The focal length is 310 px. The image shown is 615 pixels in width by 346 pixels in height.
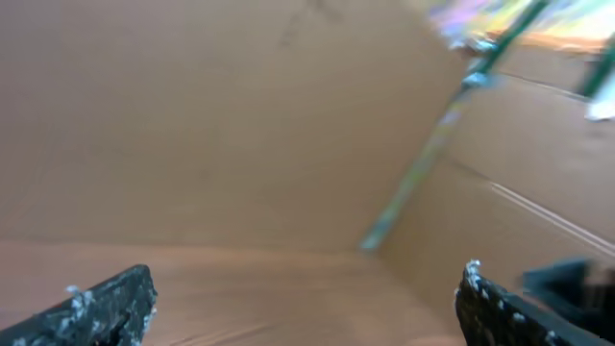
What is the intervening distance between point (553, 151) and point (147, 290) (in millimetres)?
1038

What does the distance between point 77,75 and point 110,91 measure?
49 mm

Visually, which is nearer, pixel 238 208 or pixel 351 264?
pixel 238 208

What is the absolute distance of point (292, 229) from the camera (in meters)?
0.931

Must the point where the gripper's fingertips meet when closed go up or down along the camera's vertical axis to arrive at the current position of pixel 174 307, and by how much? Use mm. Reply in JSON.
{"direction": "down", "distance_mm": 213}

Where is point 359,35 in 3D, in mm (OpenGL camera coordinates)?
(121, 327, -735)

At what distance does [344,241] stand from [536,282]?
839 mm

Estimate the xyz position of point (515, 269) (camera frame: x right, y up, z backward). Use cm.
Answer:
(57.4, -26.7, -85.8)

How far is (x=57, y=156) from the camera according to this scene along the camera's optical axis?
530 millimetres

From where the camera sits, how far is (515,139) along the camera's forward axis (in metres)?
0.912

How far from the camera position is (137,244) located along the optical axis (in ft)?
2.205

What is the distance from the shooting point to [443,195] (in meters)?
1.045

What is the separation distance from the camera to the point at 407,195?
1144mm

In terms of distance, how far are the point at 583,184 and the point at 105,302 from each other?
1029 millimetres

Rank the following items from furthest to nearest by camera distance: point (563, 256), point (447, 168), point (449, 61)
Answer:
1. point (447, 168)
2. point (449, 61)
3. point (563, 256)

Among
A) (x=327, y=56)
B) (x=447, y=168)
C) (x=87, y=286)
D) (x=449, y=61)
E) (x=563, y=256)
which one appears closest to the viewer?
(x=87, y=286)

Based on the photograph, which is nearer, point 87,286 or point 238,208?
point 87,286

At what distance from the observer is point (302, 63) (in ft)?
2.275

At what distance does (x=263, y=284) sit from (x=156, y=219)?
0.944ft

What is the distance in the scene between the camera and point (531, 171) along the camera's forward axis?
86.8 centimetres

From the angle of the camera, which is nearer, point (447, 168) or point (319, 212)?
point (319, 212)

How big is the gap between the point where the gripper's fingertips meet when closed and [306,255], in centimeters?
89.5

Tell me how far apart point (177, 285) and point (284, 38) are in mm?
546

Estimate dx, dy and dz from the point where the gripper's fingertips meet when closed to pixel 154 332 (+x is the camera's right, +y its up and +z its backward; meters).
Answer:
(-0.253, -0.228, -0.415)

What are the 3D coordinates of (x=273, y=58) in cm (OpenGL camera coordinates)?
(-7.4, 24.1, -65.2)

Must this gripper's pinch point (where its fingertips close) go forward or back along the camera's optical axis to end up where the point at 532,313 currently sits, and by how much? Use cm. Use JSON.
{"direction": "back", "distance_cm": 2.8}

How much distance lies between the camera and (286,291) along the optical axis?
762 mm
